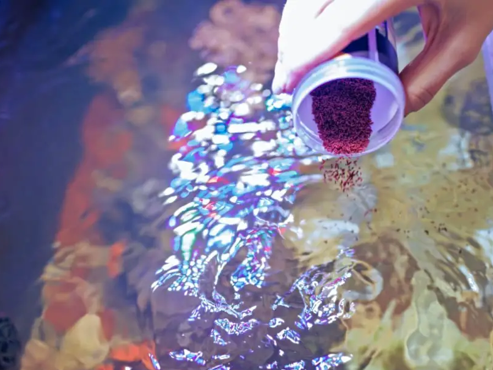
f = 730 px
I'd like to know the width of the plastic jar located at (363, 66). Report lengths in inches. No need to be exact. 3
